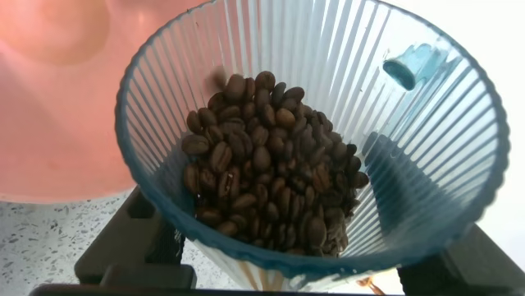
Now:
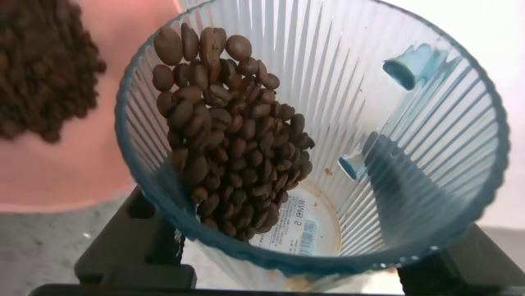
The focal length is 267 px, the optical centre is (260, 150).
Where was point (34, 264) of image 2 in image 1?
[22, 224]
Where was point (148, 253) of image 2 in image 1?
on the gripper
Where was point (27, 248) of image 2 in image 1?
[17, 207]
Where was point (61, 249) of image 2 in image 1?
[52, 213]
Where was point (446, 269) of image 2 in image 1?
on the gripper
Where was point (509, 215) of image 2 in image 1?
hidden
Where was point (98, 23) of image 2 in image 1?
out of view
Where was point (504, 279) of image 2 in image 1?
on the gripper
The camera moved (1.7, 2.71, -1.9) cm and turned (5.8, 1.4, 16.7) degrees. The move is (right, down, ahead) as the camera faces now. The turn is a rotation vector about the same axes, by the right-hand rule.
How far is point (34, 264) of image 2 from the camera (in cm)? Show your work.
Same point in image 1: (22, 224)
Lens distortion: small
With the camera's turn undone = (22, 224) rotated by (-5.8, -1.4, -16.7) degrees = (36, 328)
Shift in y = 328 - 264 = 64 px
Pixels from centre = 328 - 150 = 178 px
Depth = (focal length · move down - pixels from centre · move ahead) / shift = (267 · 2.71 - 178 · (-1.9)) / 64 = (723.57 - (-338.2)) / 64 = 1061.77 / 64 = 16.6 cm
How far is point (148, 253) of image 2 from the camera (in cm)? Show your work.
Same point in image 1: it moves with the camera, so can't triangulate
Depth ≈ 6.9 cm
